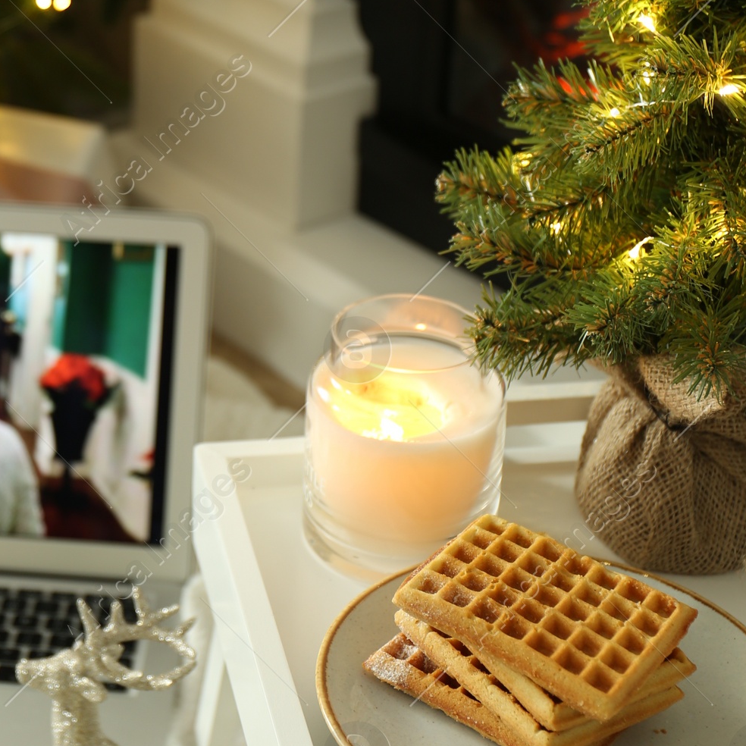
Side to side, the width of the glass candle jar is about 8.9cm.
The glass candle jar sits 109.8cm from the camera.
